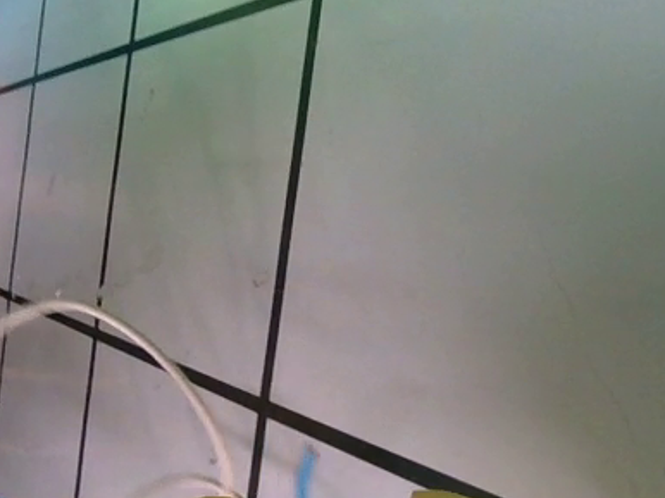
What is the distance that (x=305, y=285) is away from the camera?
0.154m

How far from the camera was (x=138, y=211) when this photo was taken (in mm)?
219

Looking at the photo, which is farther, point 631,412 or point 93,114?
point 93,114

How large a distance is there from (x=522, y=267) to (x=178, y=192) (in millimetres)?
118

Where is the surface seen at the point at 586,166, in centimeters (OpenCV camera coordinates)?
(3.9, -1.3, 10.7)

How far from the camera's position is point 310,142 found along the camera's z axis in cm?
15.7

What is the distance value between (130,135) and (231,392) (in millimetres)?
104

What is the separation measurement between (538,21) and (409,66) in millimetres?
29

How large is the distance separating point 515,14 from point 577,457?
7.4 centimetres

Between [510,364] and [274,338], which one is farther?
[274,338]

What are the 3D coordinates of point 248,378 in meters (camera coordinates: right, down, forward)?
(-0.021, 0.032, 0.165)

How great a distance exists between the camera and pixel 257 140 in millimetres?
173

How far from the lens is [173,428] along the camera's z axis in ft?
0.621

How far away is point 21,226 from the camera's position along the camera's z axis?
30.4cm

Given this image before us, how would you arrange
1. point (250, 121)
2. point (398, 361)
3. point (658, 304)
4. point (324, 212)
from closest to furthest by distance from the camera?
point (658, 304) < point (398, 361) < point (324, 212) < point (250, 121)

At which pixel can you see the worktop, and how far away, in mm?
(531, 204), 114 mm

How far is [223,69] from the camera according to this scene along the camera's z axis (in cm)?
18.9

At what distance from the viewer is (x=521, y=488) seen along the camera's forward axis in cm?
10.9

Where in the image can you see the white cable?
(174, 373)
